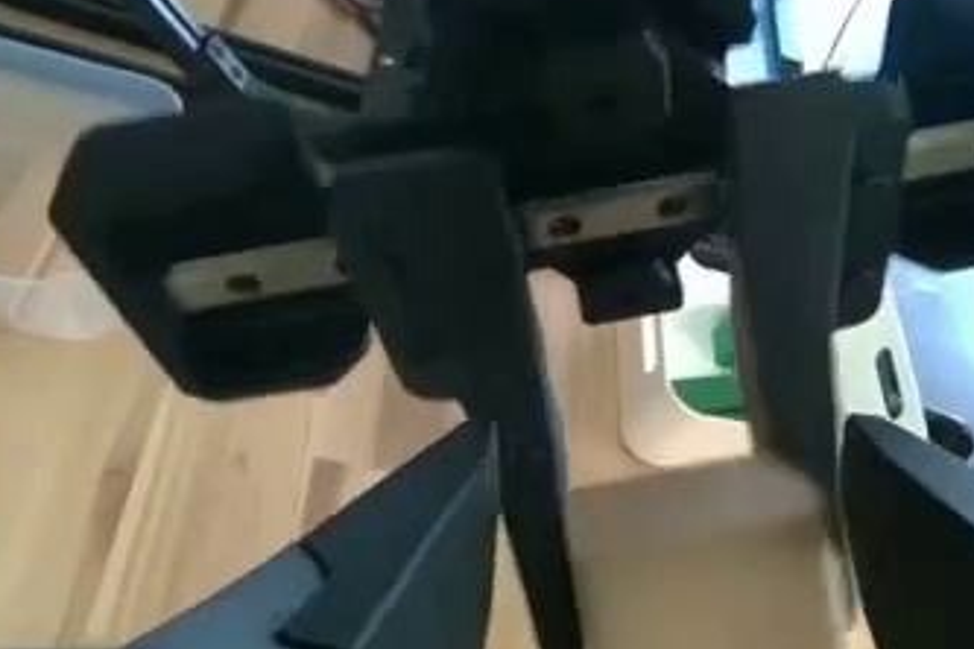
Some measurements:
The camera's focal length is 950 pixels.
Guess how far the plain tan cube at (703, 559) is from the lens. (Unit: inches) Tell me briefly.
4 inches or so.

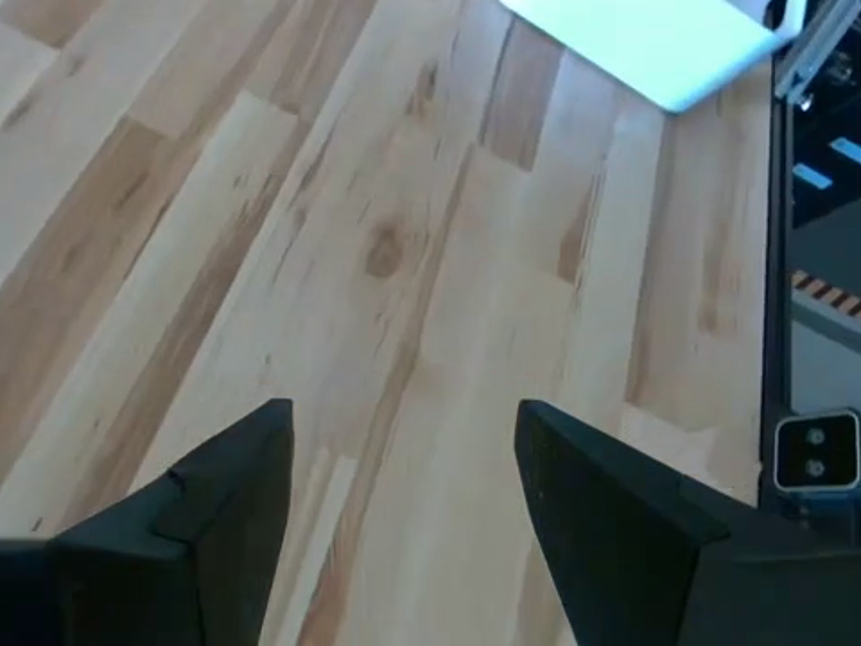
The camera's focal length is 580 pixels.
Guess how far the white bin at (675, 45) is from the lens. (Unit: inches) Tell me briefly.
15 inches or so.

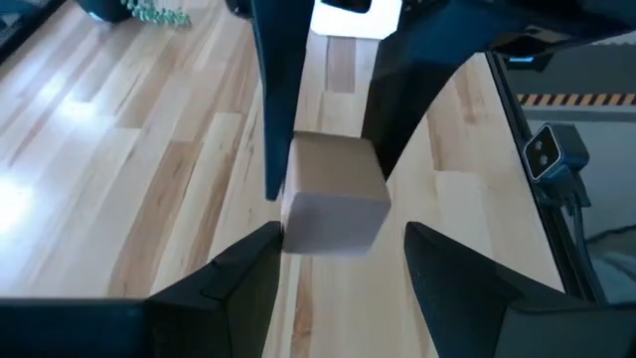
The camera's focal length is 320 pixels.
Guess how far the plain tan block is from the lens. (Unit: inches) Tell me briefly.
4 inches or so.

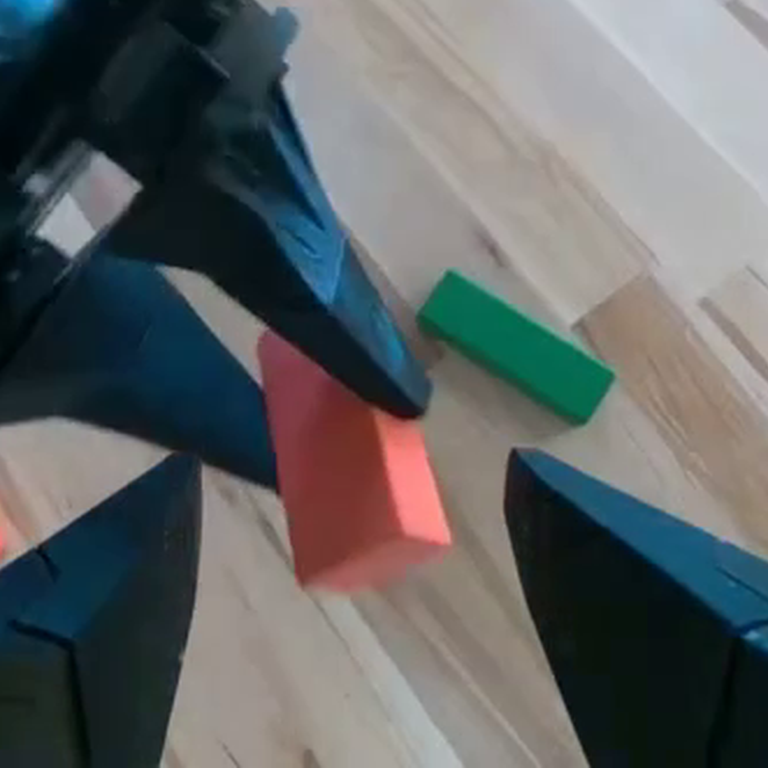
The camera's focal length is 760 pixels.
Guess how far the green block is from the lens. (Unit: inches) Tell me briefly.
11 inches or so.

